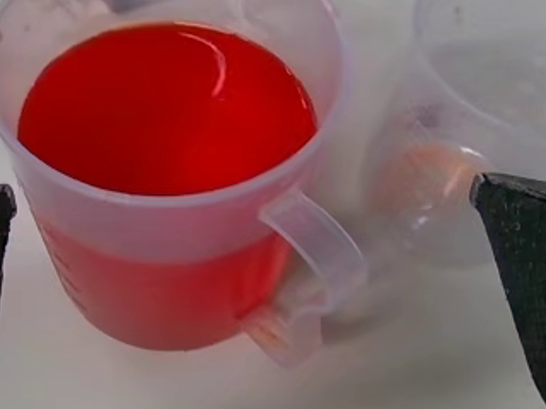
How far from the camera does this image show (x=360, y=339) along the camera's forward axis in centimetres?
24.0

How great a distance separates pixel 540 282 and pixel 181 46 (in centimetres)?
13.7

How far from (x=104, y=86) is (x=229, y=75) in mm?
37

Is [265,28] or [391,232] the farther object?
[391,232]

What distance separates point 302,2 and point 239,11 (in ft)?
0.070

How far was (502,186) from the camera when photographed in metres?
0.101

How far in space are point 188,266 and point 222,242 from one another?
0.013 m

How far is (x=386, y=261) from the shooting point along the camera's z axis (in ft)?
0.844

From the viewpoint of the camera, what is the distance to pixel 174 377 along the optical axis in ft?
0.743

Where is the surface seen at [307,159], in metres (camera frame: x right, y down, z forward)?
(0.007, -0.010, 0.155)

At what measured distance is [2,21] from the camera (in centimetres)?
17.2

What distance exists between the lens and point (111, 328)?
0.692 ft

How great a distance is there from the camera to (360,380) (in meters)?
0.233

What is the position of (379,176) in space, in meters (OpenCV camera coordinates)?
(0.041, -0.011, 0.276)

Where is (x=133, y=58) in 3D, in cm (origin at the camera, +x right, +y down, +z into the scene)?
(-4.1, -4.3, 19.6)

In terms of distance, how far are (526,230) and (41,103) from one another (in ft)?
0.442

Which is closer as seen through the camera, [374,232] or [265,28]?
[265,28]

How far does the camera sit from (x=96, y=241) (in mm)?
157

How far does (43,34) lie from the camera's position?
18.6cm

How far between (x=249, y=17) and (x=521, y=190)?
4.93 inches
